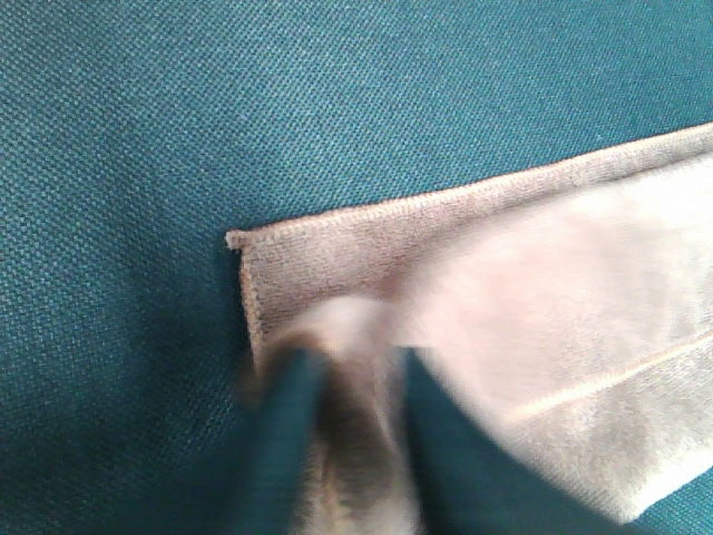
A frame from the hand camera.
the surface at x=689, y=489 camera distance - 216mm
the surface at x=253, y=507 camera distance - 64mm
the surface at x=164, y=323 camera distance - 161mm
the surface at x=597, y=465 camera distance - 202mm
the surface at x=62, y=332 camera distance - 152mm
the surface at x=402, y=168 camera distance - 196mm
